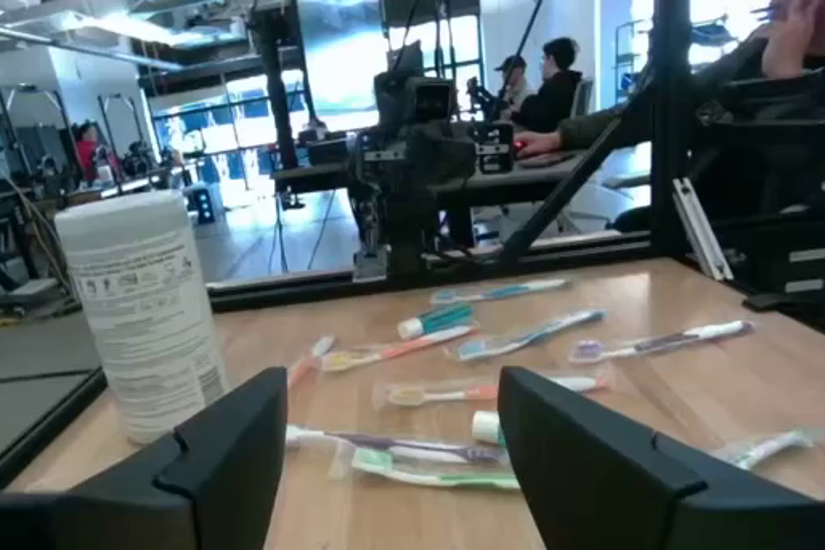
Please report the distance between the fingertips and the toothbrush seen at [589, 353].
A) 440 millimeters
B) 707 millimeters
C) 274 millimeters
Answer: A
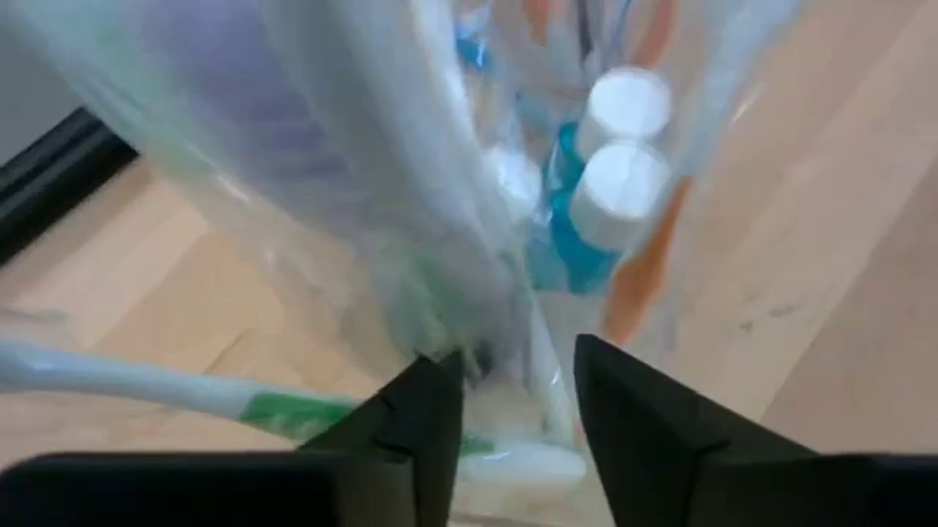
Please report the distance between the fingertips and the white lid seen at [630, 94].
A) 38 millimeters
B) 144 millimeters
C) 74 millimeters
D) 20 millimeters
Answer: C
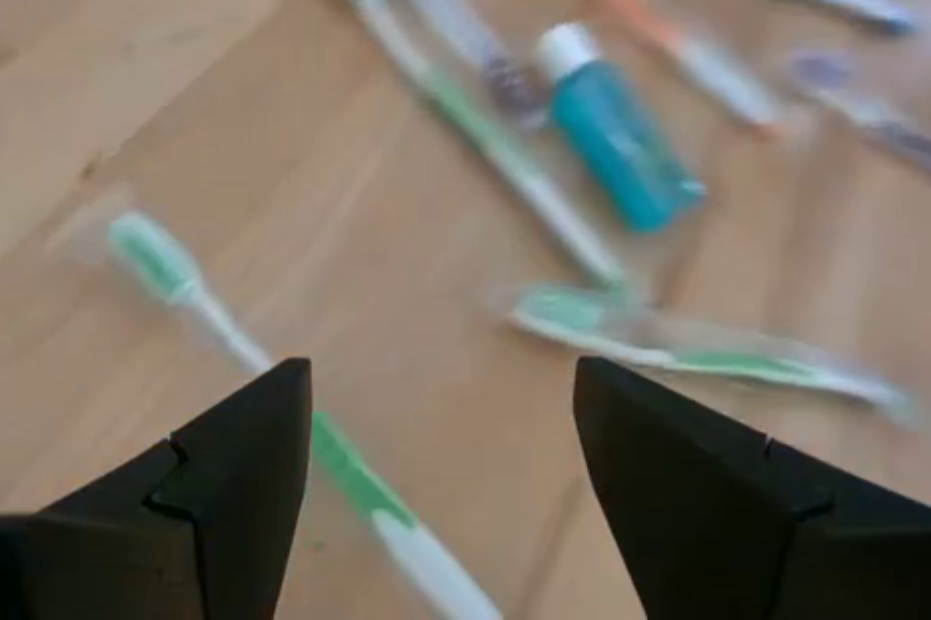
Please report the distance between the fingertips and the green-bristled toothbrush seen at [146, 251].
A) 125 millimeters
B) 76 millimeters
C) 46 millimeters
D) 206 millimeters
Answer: A
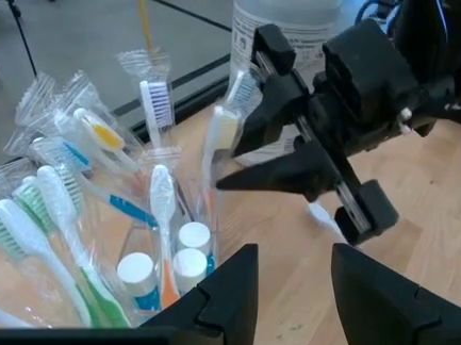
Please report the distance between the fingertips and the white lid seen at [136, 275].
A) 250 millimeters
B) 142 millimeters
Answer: B
